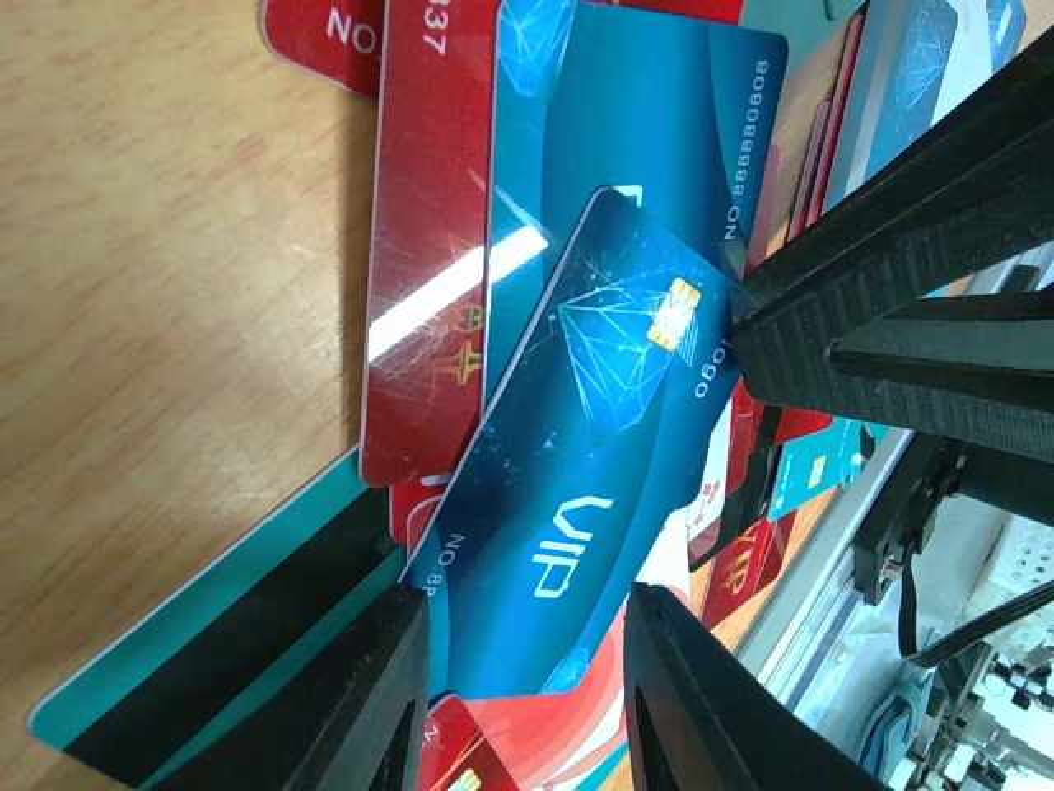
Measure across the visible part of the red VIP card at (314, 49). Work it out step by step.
Actual size ~ 1.1 cm
Edge pixels: (272, 49), (381, 49)
Size in the image = 381 - 272 = 109 px
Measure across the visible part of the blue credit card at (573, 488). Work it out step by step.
Actual size ~ 8.4 cm
Edge pixels: (471, 698), (690, 249)
Size in the image = sqrt((690 - 471)**2 + (698 - 249)**2) = 500 px
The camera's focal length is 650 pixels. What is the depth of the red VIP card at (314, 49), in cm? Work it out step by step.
Depth = focal length * actual size / size in the image = 650 * 1.1 / 109 = 6.6 cm
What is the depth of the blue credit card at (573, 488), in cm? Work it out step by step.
Depth = focal length * actual size / size in the image = 650 * 8.4 / 500 = 10.9 cm
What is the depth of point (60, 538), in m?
0.061
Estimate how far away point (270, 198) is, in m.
0.065
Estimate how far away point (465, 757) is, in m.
0.119
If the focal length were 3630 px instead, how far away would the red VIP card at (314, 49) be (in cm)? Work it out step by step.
Depth = focal length * actual size / size in the image = 3630 * 1.1 / 109 = 36.6 cm
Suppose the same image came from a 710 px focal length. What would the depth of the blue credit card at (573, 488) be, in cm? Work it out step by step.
Depth = focal length * actual size / size in the image = 710 * 8.4 / 500 = 11.9 cm
